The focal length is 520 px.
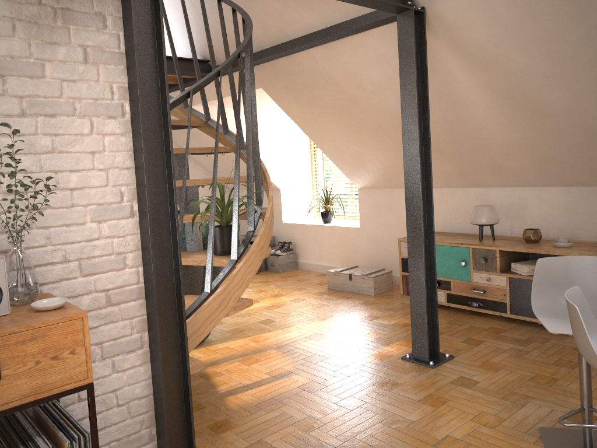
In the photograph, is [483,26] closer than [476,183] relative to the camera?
Yes

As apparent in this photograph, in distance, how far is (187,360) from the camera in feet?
7.51

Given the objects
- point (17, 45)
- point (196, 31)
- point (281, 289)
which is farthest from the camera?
point (281, 289)

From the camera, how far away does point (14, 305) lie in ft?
5.82

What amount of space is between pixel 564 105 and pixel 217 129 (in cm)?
246

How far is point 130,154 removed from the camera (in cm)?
221

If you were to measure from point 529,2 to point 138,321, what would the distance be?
2780 mm

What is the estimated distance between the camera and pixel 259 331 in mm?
4417

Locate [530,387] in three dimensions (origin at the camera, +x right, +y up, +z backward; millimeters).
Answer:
(1377, -1096, -3061)

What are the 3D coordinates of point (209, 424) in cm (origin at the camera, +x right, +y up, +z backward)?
(-49, -122, -284)

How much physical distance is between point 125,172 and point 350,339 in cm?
251

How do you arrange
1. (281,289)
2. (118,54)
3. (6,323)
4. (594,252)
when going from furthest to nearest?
1. (281,289)
2. (594,252)
3. (118,54)
4. (6,323)

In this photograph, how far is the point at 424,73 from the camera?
3.46 meters

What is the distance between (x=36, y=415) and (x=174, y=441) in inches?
25.9

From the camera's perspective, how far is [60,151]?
6.63 feet

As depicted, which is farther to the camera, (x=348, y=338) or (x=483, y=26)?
(x=348, y=338)

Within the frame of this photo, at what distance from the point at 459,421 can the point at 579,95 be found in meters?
2.27

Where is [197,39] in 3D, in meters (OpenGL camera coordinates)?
(-0.96, 1.55, -4.95)

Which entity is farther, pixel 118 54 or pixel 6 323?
pixel 118 54

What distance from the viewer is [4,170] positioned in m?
1.89

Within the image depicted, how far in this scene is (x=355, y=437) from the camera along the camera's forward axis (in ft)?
8.57

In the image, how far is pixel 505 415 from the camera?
2.75m

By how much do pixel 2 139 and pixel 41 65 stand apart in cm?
32
